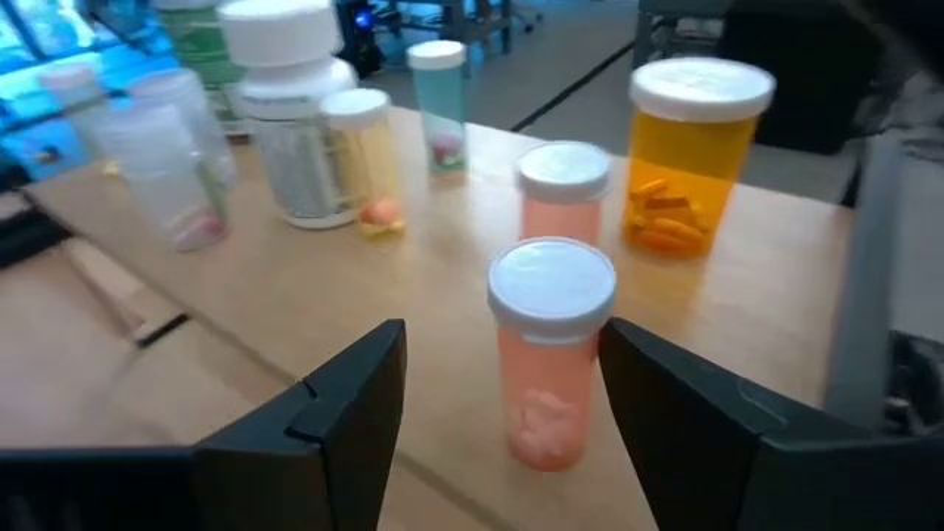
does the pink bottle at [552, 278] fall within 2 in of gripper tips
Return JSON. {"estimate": true}
